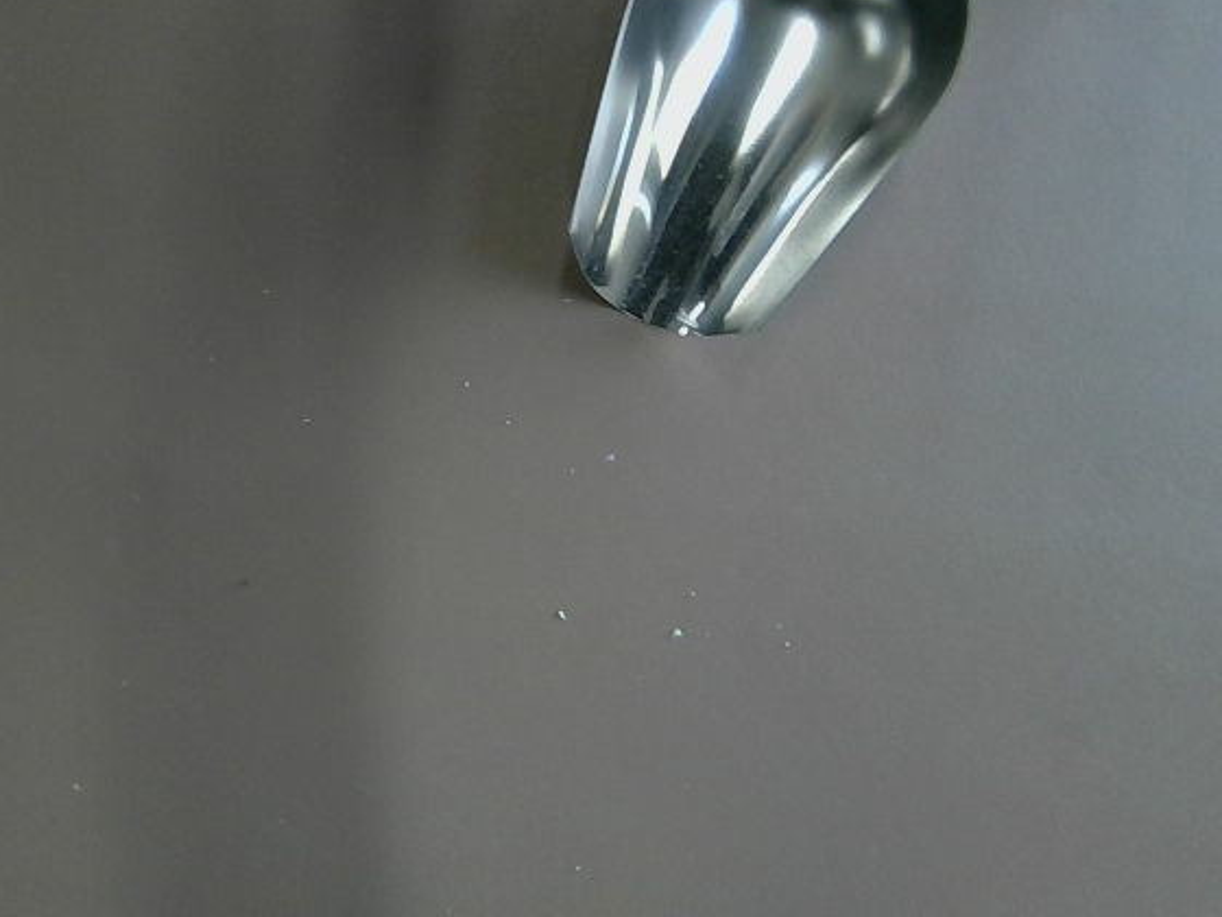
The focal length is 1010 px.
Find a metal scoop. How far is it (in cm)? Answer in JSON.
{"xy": [793, 31], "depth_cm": 30.3}
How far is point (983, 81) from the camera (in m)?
0.333
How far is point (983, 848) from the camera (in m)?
0.347
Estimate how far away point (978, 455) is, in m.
0.340
